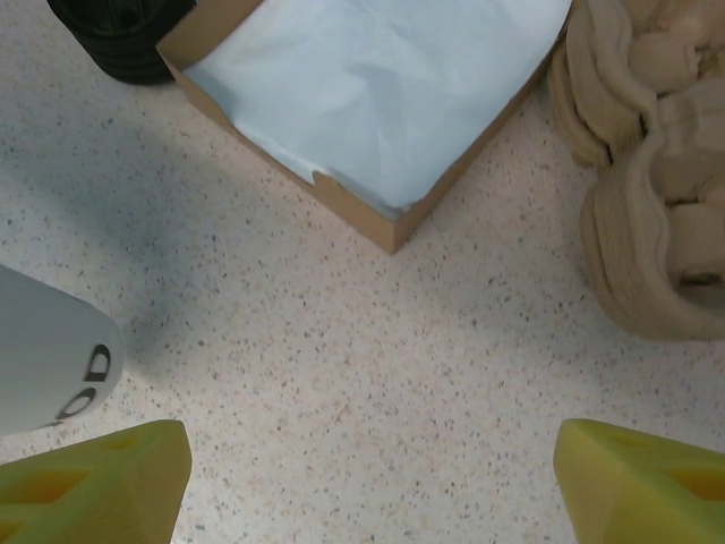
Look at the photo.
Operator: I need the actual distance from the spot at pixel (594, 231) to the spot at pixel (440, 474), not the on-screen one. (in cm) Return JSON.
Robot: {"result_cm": 16.9}
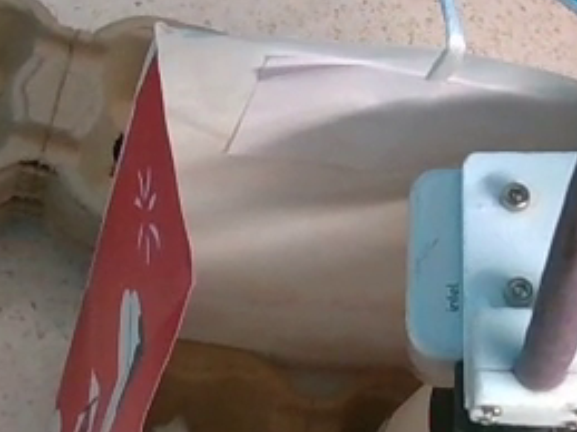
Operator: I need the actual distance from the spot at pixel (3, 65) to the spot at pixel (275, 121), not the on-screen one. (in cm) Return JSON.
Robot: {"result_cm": 22.2}
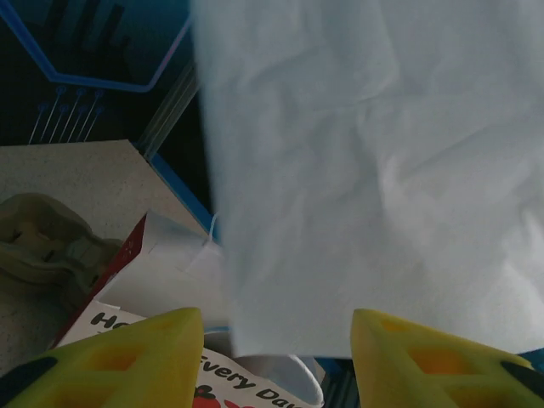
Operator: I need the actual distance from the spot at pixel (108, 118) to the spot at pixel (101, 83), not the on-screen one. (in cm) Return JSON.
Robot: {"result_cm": 9.9}
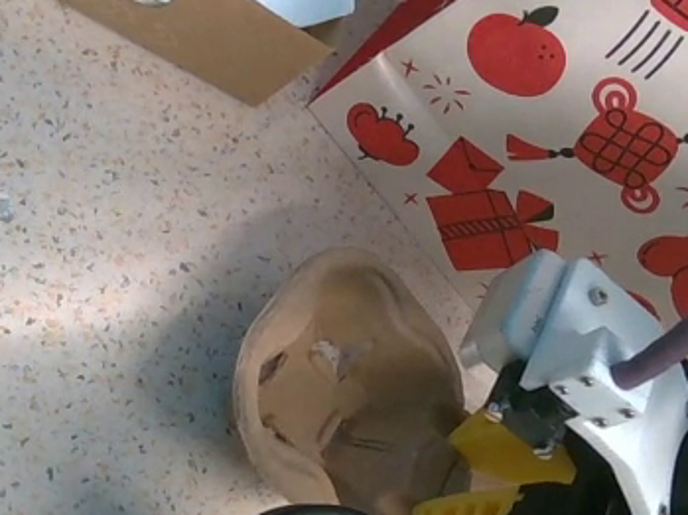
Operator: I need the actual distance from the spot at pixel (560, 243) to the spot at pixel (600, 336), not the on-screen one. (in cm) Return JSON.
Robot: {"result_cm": 15.4}
